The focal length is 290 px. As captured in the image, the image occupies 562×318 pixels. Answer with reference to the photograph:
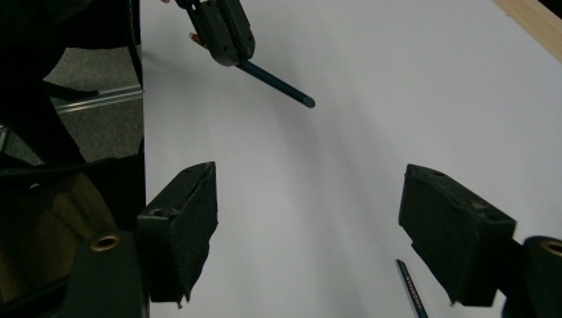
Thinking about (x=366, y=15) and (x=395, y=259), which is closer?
(x=395, y=259)

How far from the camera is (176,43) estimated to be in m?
0.393

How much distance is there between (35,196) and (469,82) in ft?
1.807

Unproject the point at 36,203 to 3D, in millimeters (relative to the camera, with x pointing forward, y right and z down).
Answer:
(348, -297, 54)

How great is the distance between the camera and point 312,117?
12.68 inches

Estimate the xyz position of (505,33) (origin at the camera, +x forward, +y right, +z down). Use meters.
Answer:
(0.381, 0.300, -0.167)

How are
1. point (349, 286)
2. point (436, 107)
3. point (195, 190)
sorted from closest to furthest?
point (195, 190), point (349, 286), point (436, 107)

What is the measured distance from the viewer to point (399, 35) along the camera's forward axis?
0.386 metres

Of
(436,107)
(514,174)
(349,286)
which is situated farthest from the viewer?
(436,107)

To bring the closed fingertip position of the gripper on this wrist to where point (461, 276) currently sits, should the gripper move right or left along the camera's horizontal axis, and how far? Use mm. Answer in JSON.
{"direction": "right", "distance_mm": 36}

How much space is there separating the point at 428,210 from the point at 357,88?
0.280 m

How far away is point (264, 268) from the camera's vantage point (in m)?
0.244

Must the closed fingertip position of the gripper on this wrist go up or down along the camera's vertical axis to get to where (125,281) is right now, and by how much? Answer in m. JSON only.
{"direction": "down", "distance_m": 0.016}

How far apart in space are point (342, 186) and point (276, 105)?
12.2 centimetres

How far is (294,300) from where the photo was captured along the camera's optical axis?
0.230 meters

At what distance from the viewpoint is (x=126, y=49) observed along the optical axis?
1.312 meters

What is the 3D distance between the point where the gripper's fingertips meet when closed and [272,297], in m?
0.160

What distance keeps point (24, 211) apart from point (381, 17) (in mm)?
519

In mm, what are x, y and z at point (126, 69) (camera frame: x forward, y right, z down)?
(1244, -669, -390)

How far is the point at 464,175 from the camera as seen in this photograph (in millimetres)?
279

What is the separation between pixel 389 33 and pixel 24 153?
4.142 feet

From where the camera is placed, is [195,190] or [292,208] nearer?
[195,190]

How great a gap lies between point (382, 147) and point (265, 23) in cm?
24.6

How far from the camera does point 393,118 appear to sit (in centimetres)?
31.7

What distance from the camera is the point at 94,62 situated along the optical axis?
4.182 feet

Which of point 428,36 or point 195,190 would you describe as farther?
point 428,36

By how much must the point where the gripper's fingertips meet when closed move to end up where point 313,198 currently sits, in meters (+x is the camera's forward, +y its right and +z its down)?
(0.161, 0.022, 0.030)
